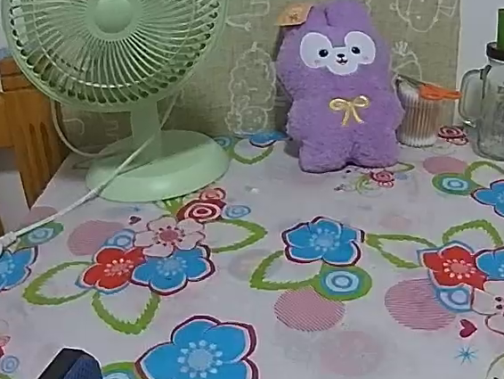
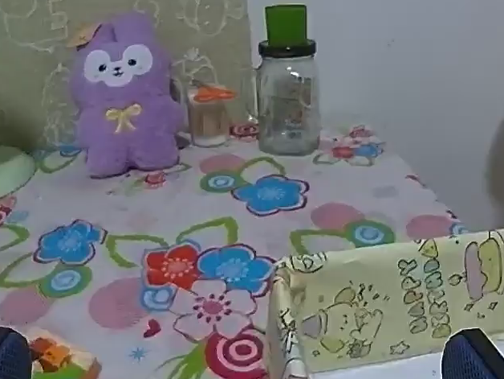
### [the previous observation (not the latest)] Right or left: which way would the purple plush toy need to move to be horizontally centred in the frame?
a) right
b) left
b)

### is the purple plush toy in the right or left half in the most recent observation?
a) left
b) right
a)

